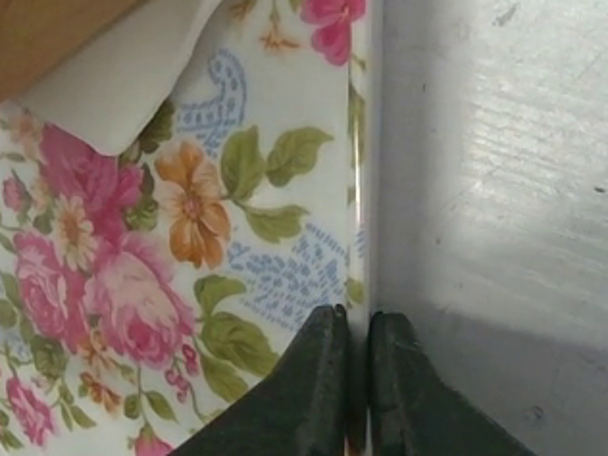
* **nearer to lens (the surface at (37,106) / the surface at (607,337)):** the surface at (607,337)
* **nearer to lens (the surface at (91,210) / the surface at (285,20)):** the surface at (285,20)
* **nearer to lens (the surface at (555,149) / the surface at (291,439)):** the surface at (291,439)
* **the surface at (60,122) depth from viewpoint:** 18 cm
